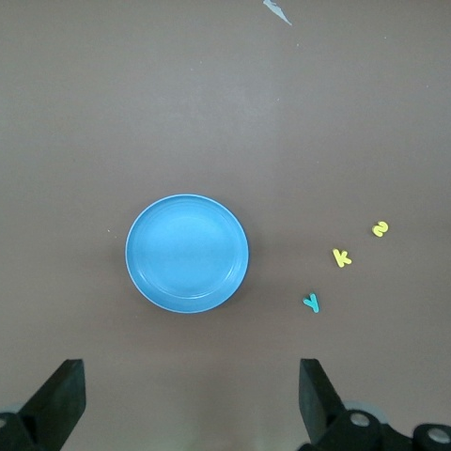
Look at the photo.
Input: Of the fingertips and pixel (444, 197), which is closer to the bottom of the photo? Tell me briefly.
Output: The fingertips are nearer the bottom of the photo than pixel (444, 197).
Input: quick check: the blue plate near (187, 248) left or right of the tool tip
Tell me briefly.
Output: That's left.
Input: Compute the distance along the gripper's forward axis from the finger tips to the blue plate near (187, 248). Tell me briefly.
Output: Approximately 44.1cm.
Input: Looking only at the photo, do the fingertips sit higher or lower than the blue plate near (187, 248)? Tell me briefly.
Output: The fingertips are lower in the photo.
